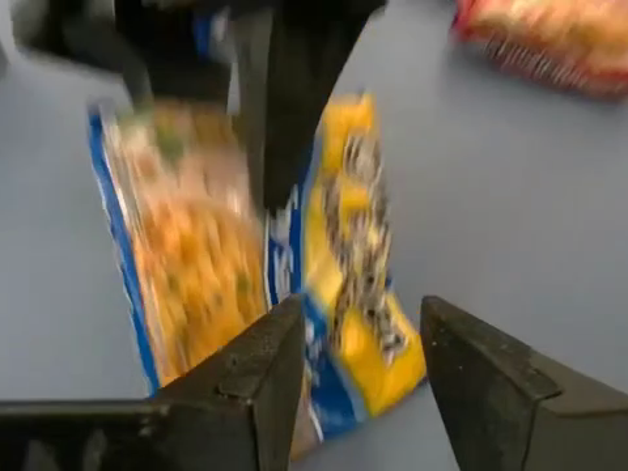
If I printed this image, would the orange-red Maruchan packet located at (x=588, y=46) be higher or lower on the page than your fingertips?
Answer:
Higher
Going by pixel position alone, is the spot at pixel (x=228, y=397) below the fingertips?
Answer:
Yes
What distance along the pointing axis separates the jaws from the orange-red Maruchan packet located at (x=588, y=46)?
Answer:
7.4 in
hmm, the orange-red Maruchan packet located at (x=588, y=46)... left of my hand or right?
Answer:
Right
